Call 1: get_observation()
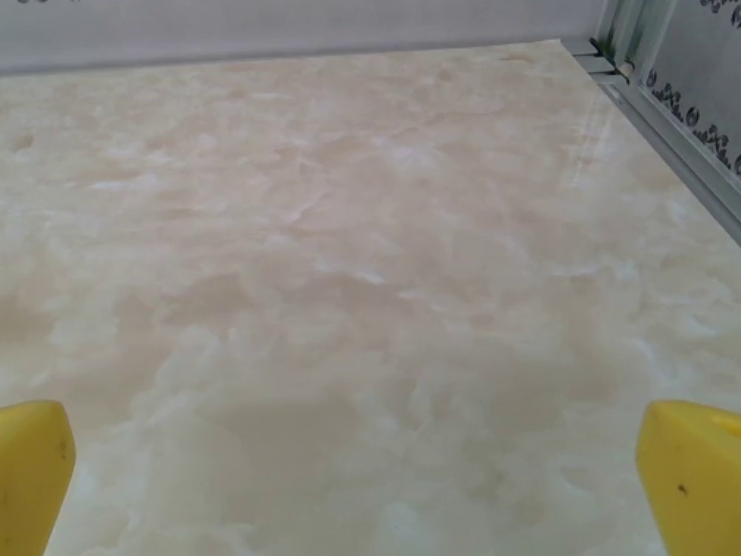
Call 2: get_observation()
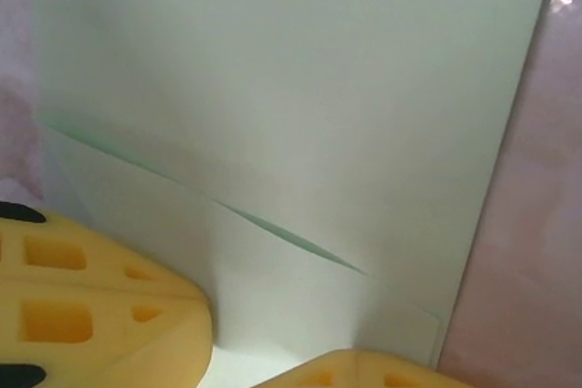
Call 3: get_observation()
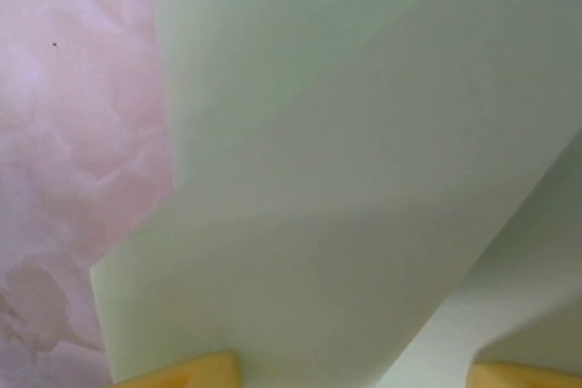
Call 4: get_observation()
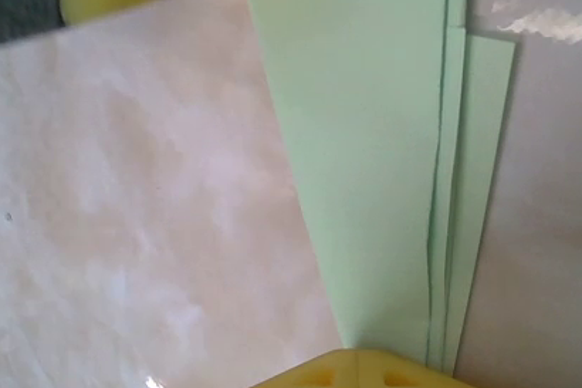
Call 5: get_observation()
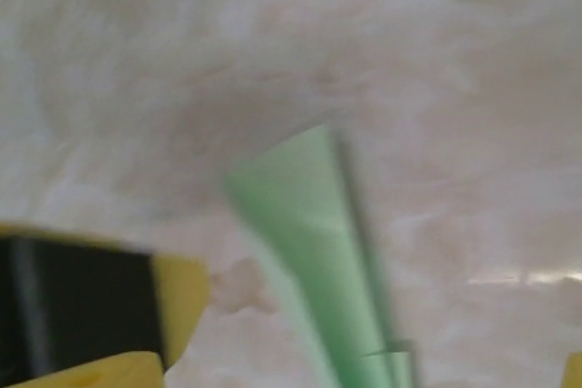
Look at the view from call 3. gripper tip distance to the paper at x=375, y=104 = 47 mm
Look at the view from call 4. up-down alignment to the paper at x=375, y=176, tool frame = 36 mm up
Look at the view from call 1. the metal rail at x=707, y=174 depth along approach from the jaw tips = 247 mm
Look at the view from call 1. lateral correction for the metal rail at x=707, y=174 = Right
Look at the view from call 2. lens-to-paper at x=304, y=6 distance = 76 mm
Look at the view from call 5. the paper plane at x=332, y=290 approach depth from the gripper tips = 123 mm
